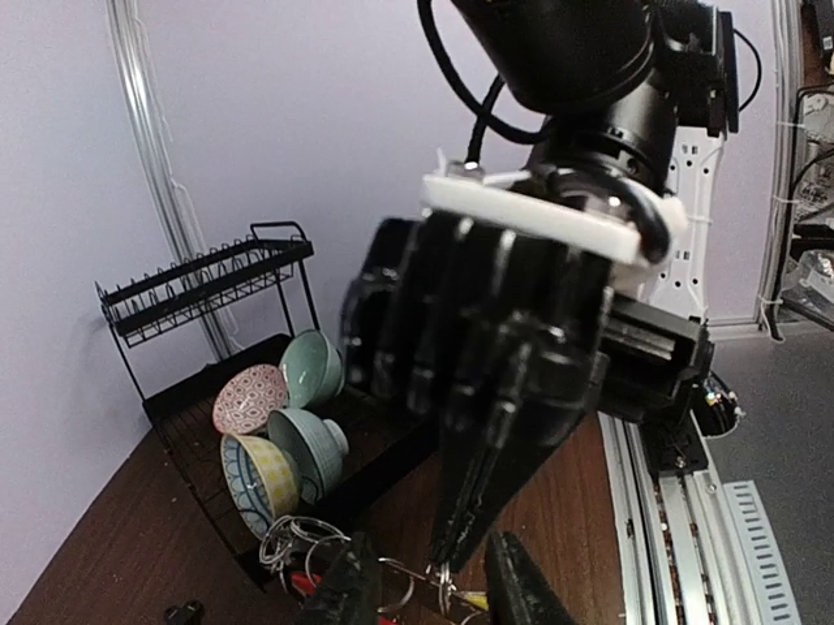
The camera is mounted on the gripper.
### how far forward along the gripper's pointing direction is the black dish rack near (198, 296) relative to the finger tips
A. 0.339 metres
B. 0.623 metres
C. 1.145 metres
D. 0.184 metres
A

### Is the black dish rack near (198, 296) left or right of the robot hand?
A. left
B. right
A

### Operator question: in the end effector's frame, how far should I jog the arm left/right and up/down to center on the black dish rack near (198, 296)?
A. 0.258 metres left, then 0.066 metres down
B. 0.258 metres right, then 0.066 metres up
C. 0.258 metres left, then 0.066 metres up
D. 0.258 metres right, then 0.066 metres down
A

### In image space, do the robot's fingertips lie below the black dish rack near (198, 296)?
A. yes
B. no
A

